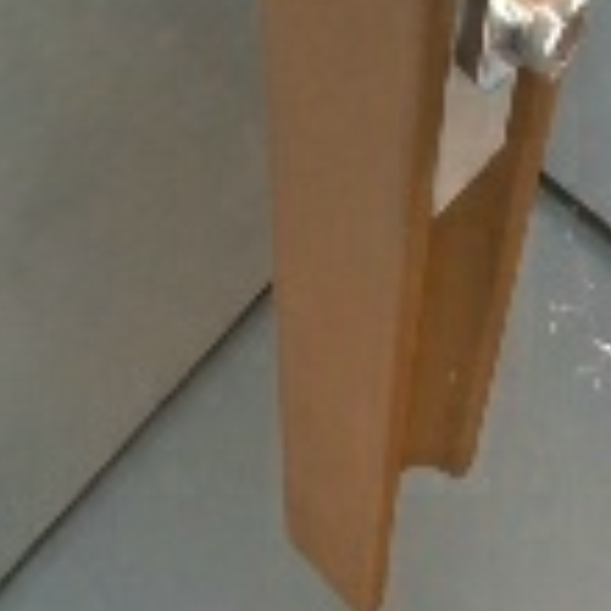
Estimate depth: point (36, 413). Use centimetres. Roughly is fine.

~34 cm

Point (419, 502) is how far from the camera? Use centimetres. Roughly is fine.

~36 cm

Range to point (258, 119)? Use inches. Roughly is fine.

~16 in

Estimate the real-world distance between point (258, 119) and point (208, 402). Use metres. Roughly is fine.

~0.10 m

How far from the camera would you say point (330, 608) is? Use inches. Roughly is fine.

~13 in

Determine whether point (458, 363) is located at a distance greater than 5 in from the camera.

yes

